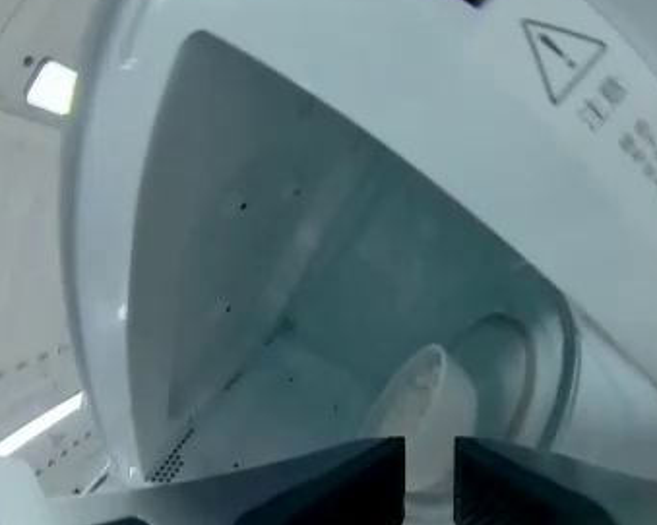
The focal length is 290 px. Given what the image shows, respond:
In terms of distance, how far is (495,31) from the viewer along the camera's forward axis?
0.034 meters

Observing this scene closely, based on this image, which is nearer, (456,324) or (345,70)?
(345,70)

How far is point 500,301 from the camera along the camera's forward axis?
23.1cm

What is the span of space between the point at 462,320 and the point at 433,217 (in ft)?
0.368

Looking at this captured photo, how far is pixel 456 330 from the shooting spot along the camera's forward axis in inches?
11.02

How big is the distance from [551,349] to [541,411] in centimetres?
4.0

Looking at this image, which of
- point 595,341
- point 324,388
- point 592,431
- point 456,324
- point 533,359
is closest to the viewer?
point 592,431

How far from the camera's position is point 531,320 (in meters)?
0.170

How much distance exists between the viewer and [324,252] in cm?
34.2

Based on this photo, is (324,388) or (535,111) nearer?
(535,111)

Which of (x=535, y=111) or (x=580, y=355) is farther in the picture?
(x=580, y=355)

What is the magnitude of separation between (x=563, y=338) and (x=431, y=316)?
18.7 cm

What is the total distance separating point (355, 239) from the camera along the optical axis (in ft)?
1.058

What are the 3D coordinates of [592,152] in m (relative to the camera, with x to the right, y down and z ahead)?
(0.040, -0.020, 0.034)

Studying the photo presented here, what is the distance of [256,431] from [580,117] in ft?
1.080

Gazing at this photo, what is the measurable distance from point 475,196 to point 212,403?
306mm

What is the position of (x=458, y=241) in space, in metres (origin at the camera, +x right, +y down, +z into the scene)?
(0.126, -0.023, 0.272)

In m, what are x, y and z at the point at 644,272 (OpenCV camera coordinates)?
(0.058, 0.000, 0.035)

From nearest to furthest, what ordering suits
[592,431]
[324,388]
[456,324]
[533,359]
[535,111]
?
[535,111] → [592,431] → [533,359] → [456,324] → [324,388]

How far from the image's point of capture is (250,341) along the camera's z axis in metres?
0.336

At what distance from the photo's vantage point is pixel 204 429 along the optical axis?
0.251 metres

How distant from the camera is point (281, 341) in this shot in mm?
385

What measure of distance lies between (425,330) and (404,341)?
32 millimetres
